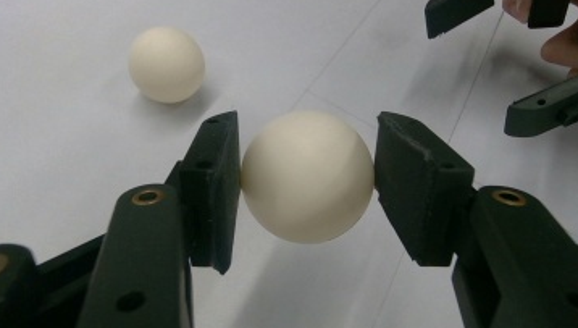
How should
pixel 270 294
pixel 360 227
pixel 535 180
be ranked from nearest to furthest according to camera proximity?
pixel 270 294 → pixel 360 227 → pixel 535 180

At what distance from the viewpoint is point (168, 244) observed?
6.3 centimetres

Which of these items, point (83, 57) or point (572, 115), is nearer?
point (572, 115)

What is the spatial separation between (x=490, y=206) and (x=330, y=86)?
16.7cm

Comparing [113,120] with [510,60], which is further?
[510,60]

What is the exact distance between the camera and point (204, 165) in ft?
0.274

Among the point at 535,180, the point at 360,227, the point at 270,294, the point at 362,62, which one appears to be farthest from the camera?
the point at 362,62

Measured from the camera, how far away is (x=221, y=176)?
8.3 cm

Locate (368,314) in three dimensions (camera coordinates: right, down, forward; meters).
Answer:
(0.036, 0.067, 0.155)

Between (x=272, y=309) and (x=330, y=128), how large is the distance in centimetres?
9.0

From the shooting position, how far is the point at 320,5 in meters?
0.275

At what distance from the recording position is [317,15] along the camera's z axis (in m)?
0.268

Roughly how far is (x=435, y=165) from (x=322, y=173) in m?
0.029

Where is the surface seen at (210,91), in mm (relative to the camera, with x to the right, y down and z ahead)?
(-47, -44, 212)

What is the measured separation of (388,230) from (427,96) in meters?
0.107

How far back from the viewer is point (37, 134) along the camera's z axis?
0.180m

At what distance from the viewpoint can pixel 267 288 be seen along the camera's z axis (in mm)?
155

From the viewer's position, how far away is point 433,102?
23.4cm

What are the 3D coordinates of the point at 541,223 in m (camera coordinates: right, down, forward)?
(0.050, 0.012, 0.069)

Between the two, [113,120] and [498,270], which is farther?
[113,120]

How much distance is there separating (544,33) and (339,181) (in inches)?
11.99

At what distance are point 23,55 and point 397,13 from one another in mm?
263

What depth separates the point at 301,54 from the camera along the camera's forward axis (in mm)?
241
